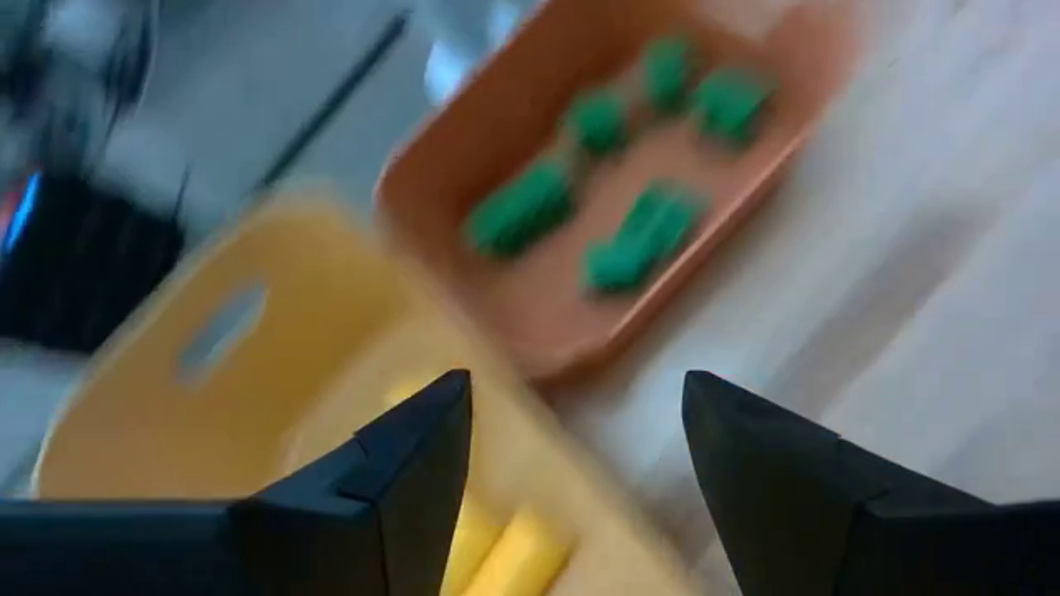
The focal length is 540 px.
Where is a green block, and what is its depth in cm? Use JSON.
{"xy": [593, 116], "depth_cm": 30.7}
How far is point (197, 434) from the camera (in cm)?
27.5
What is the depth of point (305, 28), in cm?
190.9
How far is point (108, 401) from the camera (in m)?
0.240
